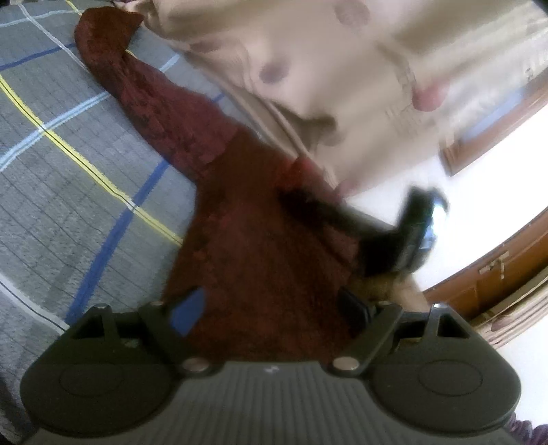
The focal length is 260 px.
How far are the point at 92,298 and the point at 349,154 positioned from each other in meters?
0.628

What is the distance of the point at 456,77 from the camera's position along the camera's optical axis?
0.429m

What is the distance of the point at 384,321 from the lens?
80 mm

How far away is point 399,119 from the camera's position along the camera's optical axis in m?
0.553

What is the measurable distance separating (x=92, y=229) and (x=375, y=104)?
54.6 centimetres

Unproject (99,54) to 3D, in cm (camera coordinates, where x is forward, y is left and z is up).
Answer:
(17.6, 17.6, 17.6)

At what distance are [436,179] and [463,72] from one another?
337 millimetres

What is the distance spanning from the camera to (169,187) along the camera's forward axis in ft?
0.720

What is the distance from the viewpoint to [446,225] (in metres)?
0.740

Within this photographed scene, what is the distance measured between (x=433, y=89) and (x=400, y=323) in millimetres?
632

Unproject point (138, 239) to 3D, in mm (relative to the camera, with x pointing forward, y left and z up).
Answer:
(168, 94, -9)

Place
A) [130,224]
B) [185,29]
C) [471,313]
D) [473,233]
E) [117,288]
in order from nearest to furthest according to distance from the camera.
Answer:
[117,288], [130,224], [185,29], [473,233], [471,313]

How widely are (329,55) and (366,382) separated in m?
0.585

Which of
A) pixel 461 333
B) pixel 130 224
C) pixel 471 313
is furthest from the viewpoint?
pixel 471 313

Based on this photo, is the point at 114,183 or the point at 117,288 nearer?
the point at 117,288

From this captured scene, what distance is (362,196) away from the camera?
2.340ft

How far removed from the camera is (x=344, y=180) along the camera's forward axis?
2.148 ft

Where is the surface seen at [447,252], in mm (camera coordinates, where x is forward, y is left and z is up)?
(813, -667, -101)

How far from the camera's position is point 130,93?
201mm

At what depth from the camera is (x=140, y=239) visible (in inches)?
6.66

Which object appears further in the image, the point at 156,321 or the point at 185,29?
the point at 185,29

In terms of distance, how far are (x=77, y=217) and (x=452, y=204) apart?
90.8 cm

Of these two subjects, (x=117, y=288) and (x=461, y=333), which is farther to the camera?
(x=117, y=288)
